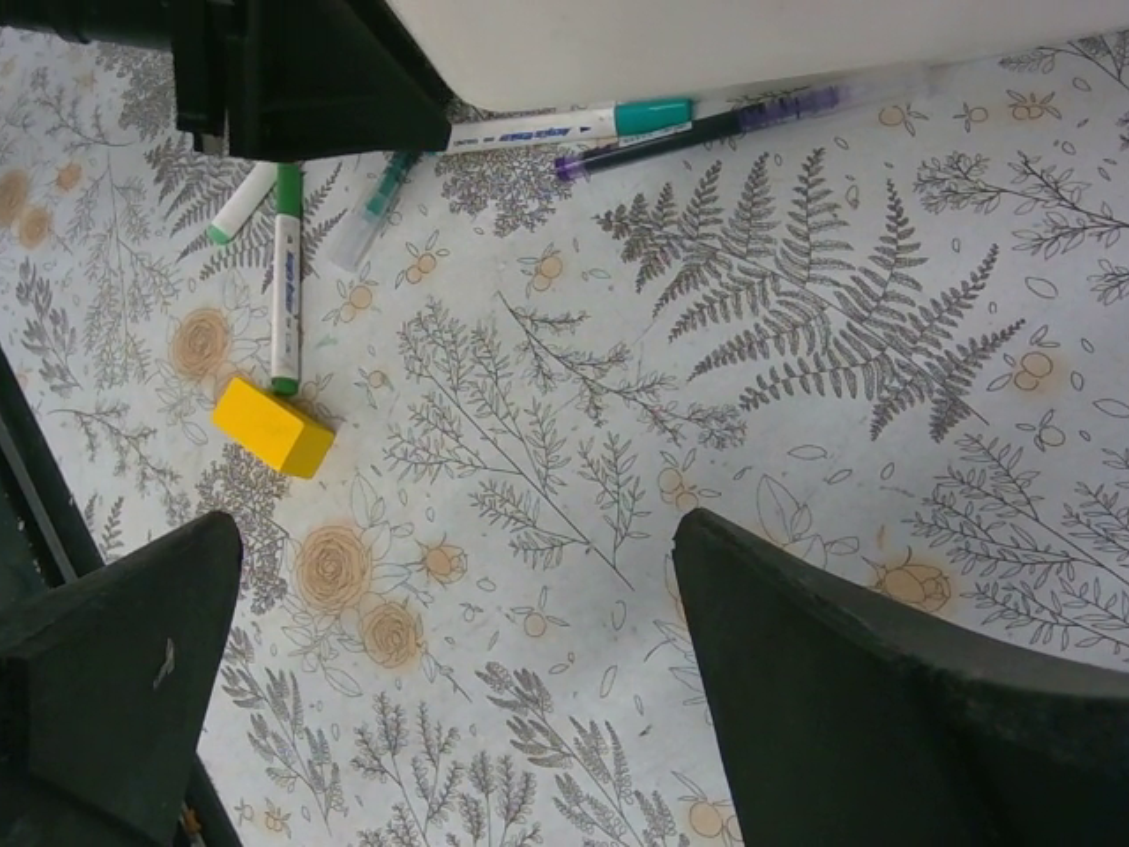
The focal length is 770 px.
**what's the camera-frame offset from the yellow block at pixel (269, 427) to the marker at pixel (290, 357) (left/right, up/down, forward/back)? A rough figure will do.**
4 millimetres to the right, 34 millimetres up, 26 millimetres forward.

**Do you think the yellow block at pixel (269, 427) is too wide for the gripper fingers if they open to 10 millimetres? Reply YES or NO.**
YES.

